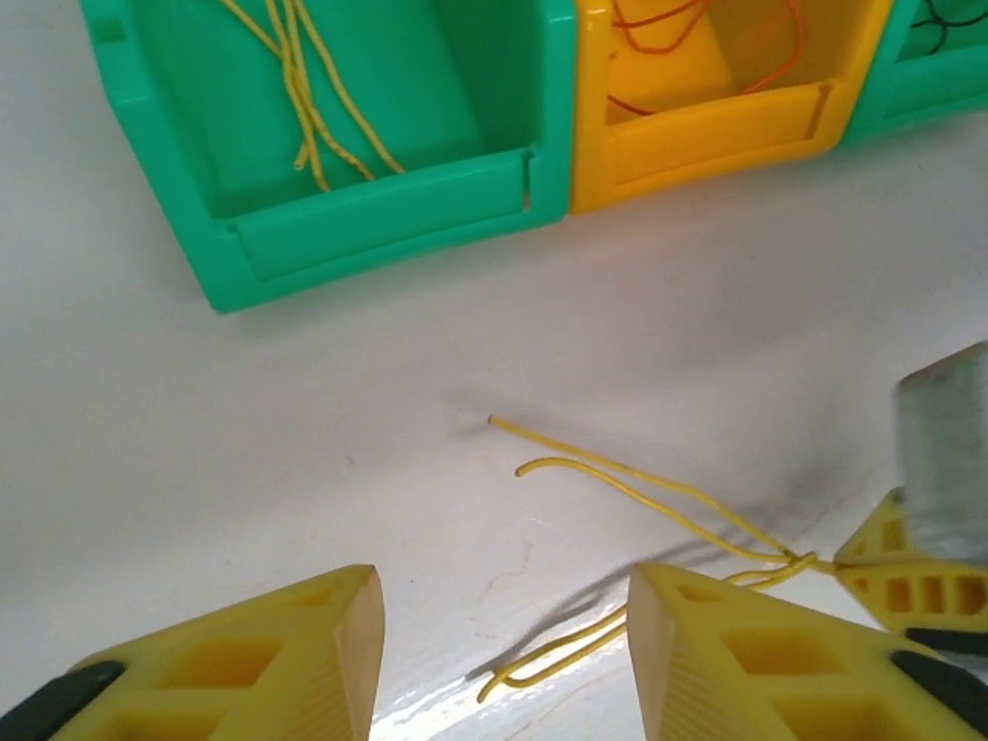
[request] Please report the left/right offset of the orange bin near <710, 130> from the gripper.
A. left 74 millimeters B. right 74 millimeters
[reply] B. right 74 millimeters
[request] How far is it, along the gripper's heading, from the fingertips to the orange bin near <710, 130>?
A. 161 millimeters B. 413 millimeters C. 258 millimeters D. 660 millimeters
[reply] A. 161 millimeters
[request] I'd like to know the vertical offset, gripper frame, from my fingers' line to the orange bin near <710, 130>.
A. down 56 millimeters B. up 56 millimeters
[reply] B. up 56 millimeters
